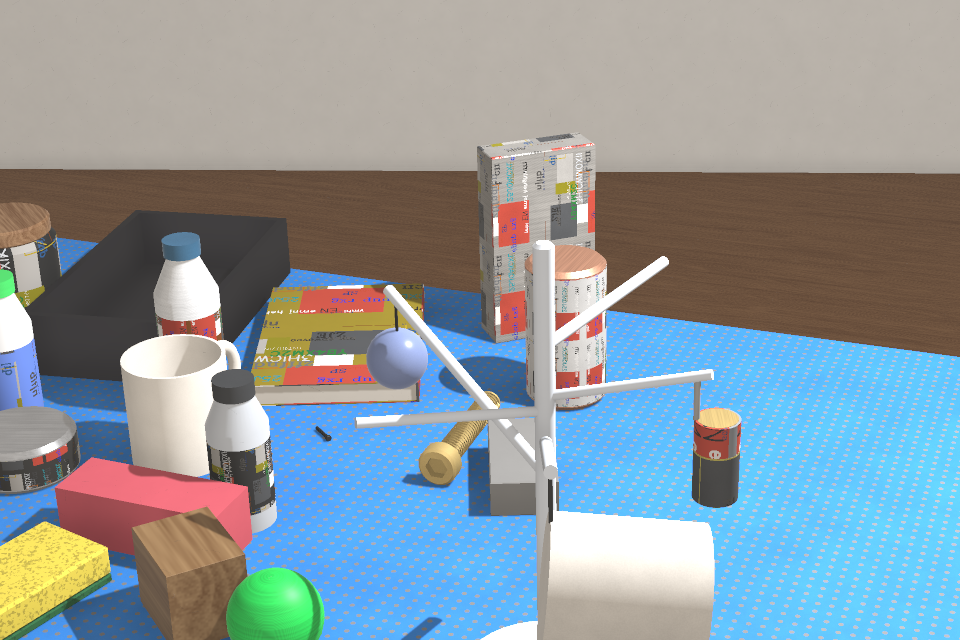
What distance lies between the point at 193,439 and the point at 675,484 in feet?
1.200

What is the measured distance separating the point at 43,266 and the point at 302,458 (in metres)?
0.344

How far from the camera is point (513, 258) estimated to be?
1.470 meters

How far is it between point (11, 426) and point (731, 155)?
3058 millimetres

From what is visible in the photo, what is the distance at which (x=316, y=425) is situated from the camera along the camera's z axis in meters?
1.365

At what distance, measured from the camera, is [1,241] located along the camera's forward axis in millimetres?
1468

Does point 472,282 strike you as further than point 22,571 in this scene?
Yes

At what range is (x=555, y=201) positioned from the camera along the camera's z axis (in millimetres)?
1463

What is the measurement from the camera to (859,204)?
3948 mm

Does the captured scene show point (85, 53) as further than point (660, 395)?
Yes

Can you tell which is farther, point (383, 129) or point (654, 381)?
point (383, 129)

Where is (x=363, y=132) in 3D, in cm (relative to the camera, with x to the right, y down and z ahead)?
(-29.1, -46.8, 421.3)

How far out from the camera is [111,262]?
63.13 inches

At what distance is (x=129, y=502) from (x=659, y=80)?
3.080 meters

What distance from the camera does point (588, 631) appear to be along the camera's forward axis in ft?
2.866

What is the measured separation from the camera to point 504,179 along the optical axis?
1438mm

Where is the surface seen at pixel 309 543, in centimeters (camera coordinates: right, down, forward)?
(-12.1, 15.9, 120.1)

